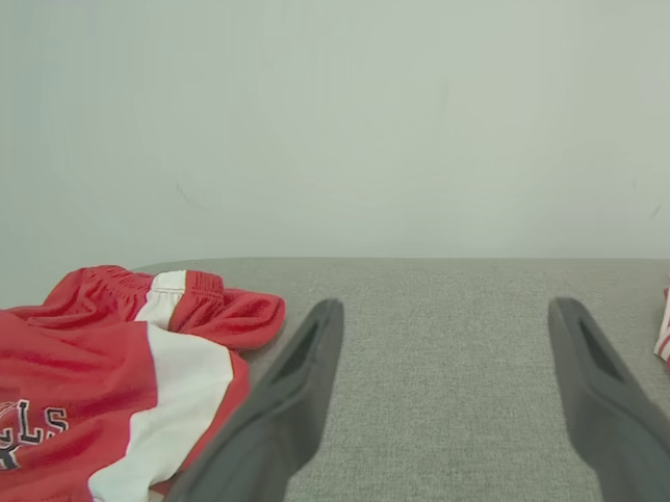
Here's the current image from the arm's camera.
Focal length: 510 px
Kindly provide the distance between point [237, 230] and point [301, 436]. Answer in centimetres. 61.6 centimetres
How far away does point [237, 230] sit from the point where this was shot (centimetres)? 68.7 centimetres
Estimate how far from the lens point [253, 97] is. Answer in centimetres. 62.7 centimetres
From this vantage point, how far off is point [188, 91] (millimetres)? 639 millimetres
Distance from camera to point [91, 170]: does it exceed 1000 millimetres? No
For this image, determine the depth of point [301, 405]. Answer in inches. 3.3 inches
